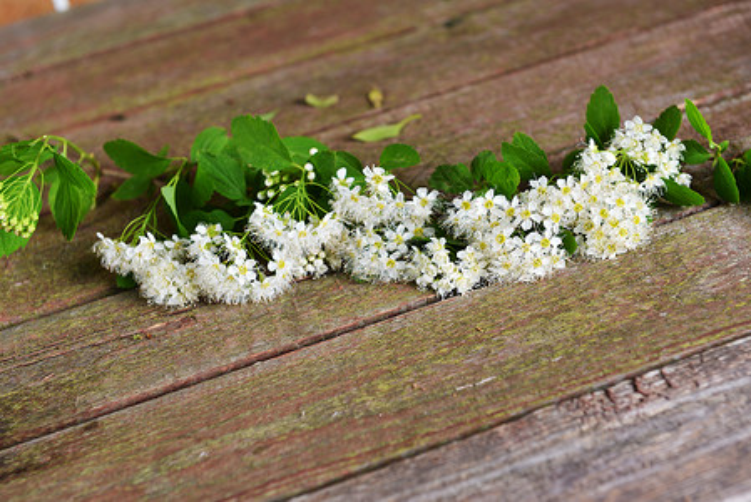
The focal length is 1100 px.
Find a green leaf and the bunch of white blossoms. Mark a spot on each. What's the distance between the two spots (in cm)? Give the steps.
Green leaf: pixel (71, 194), depth: about 50.0 cm
Bunch of white blossoms: pixel (412, 233), depth: about 48.8 cm
Offset across the image: about 15.5 cm
Depth offset = 50.0 - 48.8 = 1.2 cm
Total distance = sqrt(offset across the image^2 + depth offset^2) = sqrt(15.5^2 + 1.2^2) = 15.5 cm
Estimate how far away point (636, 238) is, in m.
0.490
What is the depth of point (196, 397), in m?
0.466
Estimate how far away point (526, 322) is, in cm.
47.4
